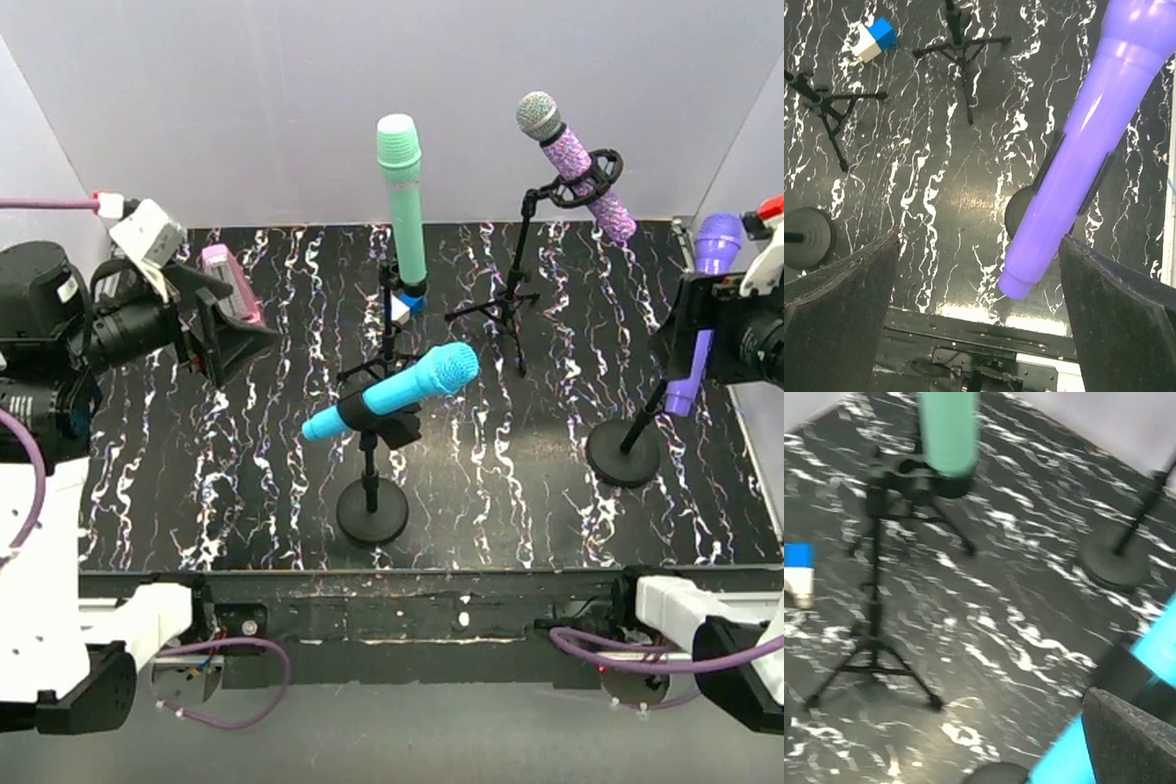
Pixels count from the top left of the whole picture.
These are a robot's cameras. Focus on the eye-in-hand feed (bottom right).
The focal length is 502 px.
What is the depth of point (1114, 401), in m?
0.82
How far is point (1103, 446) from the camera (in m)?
0.87
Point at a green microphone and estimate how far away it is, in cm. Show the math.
Pixel: (948, 397)
Endpoints: (920, 404), (978, 401)
Size in the image = √((978 - 920)² + (404 - 401)²) = 58 px
True size ≈ 3.5 cm
Distance = focal length × true size / size in the image = 502 × 3.5 / 58 = 30.3 cm
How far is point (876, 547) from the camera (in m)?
0.40
